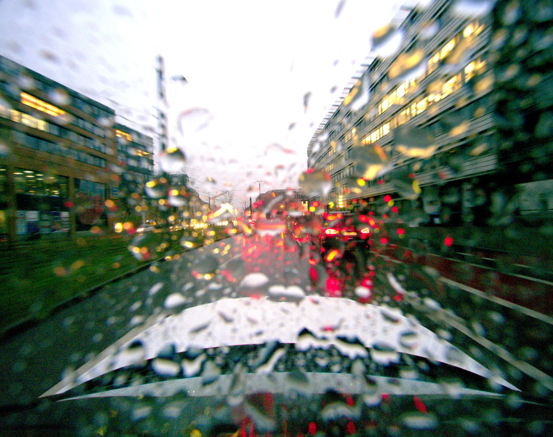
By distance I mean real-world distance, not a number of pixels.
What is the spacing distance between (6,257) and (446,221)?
32.8 metres

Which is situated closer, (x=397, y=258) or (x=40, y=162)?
(x=397, y=258)

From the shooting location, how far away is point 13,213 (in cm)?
2904

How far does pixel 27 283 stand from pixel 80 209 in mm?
45106

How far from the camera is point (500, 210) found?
72.3 ft

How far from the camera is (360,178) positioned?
1400 inches

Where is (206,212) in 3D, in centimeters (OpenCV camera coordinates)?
(-2066, -128, 5804)

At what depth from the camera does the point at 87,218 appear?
39802mm

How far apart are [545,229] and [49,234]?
189 ft

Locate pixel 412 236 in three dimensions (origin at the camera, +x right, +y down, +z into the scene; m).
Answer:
(9.68, 1.36, 15.21)

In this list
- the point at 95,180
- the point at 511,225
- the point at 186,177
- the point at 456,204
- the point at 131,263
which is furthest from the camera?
the point at 95,180

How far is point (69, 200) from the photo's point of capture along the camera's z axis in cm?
3626

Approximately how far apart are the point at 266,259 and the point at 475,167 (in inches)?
819

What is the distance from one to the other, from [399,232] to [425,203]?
9.62 metres

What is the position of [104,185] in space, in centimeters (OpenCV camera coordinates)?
(-3734, -661, 4392)

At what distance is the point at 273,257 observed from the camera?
831 centimetres

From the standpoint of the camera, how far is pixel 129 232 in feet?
81.9

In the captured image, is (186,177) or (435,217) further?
(435,217)

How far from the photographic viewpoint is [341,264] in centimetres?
735

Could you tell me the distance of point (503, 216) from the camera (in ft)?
72.0

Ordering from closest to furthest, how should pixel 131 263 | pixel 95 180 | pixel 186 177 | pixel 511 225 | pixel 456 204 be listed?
pixel 131 263
pixel 186 177
pixel 511 225
pixel 456 204
pixel 95 180

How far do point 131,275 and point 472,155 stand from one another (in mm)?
25315

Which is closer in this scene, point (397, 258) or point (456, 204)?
point (397, 258)
